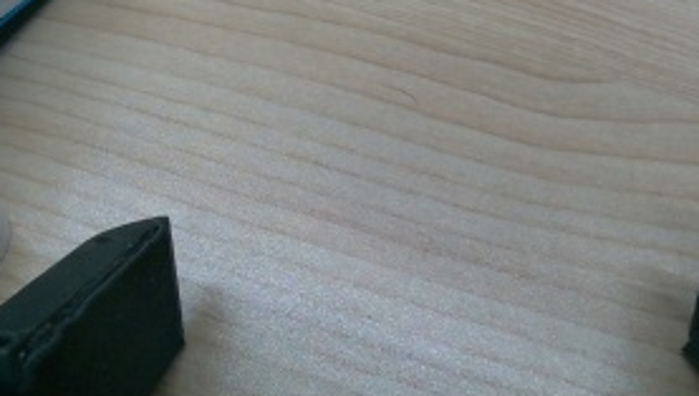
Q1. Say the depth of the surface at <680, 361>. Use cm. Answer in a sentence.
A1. From where the picture was taken, the surface at <680, 361> is about 9 centimeters away.

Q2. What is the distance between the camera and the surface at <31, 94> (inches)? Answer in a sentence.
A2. From where the picture was taken, the surface at <31, 94> is about 5 inches away.

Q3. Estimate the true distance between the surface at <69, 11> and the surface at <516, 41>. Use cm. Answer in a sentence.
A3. Measured in 3D, the distance from the surface at <69, 11> to the surface at <516, 41> is 11 centimeters.

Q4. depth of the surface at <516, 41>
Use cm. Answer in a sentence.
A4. The depth of the surface at <516, 41> is 13 centimeters.

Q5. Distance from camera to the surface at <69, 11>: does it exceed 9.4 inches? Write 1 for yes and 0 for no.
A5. 0

